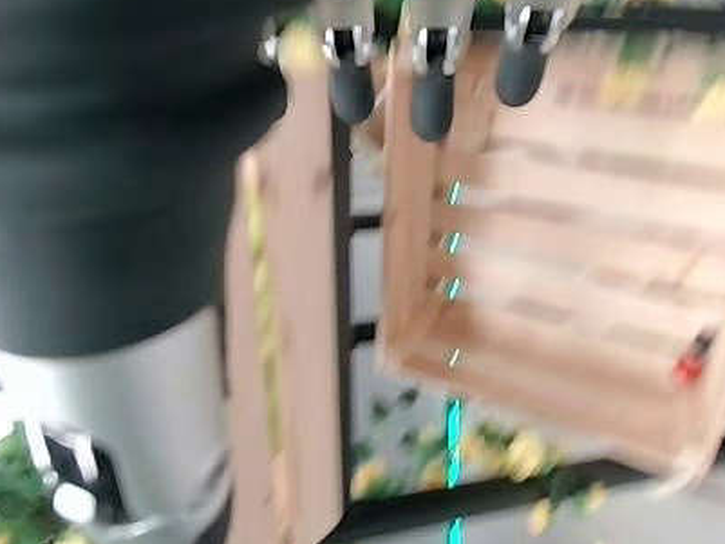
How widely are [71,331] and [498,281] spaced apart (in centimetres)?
78.0

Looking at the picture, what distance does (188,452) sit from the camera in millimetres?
79

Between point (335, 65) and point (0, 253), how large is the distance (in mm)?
126

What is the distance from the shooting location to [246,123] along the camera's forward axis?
0.064 meters

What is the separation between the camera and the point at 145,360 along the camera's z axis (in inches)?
2.78

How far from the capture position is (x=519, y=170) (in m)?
0.746

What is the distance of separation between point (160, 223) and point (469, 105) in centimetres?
73.4

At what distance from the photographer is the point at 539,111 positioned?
709 mm

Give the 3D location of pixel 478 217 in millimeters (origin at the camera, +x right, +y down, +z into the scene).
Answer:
(161, -76, 794)

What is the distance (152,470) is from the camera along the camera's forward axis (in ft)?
0.252

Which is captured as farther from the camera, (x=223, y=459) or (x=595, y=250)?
(x=595, y=250)

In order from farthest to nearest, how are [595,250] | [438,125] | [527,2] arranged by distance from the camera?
1. [595,250]
2. [438,125]
3. [527,2]

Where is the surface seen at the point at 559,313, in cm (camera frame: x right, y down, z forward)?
(27.0, 5.6, 79.0)

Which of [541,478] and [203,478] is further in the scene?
[541,478]

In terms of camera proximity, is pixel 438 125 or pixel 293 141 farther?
pixel 293 141

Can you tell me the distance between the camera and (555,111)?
0.700m

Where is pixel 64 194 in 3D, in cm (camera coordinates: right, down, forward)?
(-3.0, -0.8, 5.7)

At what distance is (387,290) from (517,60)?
58.6 centimetres

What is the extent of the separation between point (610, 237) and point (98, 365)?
743 millimetres

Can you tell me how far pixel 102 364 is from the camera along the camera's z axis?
68mm

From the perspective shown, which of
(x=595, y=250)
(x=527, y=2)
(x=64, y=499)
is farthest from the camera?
(x=595, y=250)

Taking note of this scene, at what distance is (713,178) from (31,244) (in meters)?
0.739

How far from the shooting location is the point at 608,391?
0.749 meters
